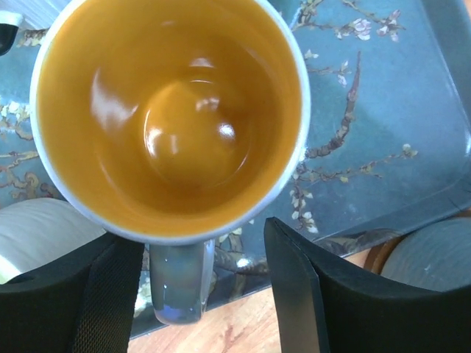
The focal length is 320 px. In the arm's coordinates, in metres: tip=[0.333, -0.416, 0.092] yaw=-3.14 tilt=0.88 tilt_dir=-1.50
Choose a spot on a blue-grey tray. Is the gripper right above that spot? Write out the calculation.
Blue-grey tray: pixel (404, 95)
Where the gripper would land: (205, 219)
Error right in the image ≈ 0.124 m
Error up in the image ≈ 0.077 m
Image right, in the arm's axes = (cos(yaw), sin(yaw)) = (cos(-3.14), sin(-3.14)) = (-1.000, -0.002)
Image up, in the arm's axes = (-sin(yaw), cos(yaw)) = (0.002, -1.000)
Move = error right × image right + error up × image up = 0.124 × (-1.000, -0.002) + 0.077 × (0.002, -1.000) = (-0.124, -0.077) m
Goal = tip + move = (0.333, -0.416) + (-0.124, -0.077) = (0.209, -0.493) m
Distance to move = √((-0.124)² + (-0.077)²) = 0.146 m
Lined up (within 0.02 m)? 0.146 ≥ 0.02, so no
